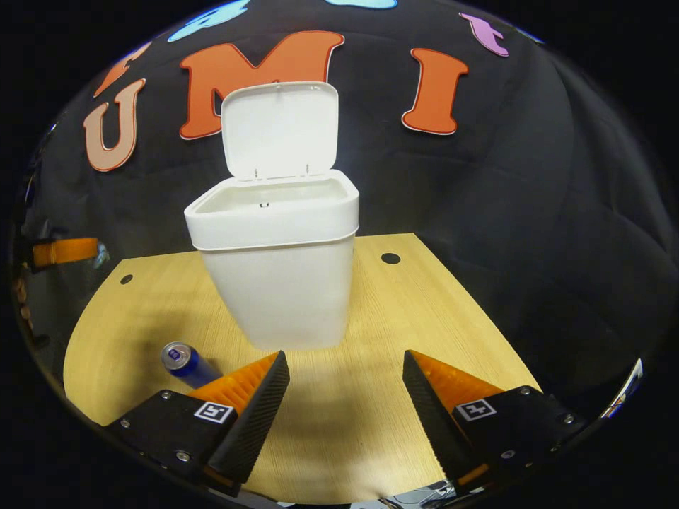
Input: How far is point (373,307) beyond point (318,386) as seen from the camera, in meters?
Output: 0.159 metres.
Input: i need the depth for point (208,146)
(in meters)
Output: Its depth is about 0.384 metres.
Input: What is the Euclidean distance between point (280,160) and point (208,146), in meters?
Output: My estimate is 0.219 metres.
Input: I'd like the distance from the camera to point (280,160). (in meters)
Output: Somewhere near 0.335 metres.
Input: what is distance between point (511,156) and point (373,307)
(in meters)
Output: Close to 0.605 metres.
